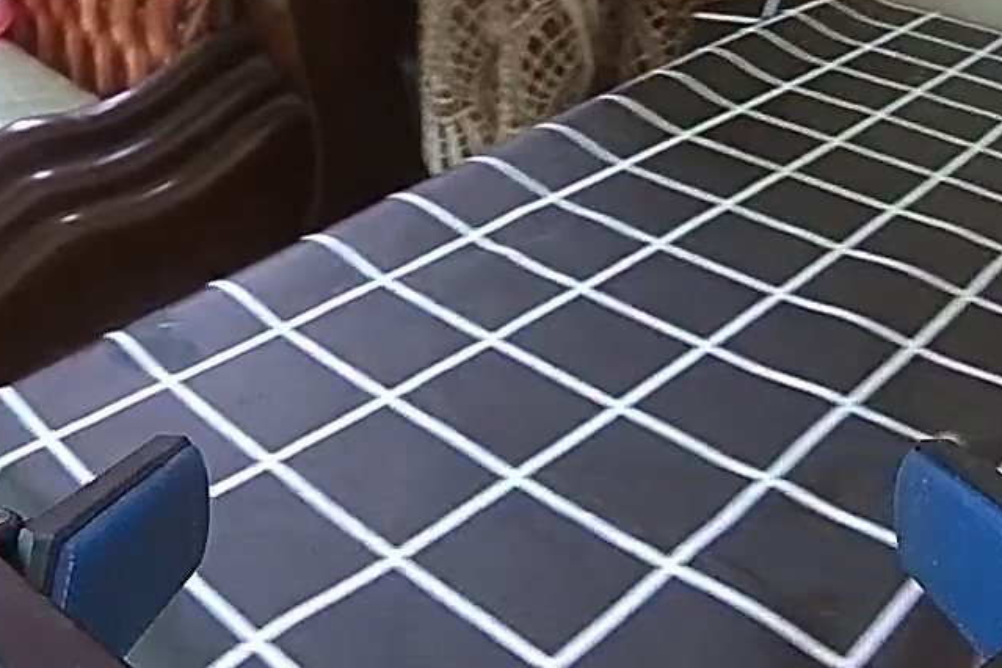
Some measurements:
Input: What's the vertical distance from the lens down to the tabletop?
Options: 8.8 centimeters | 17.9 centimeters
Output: 17.9 centimeters
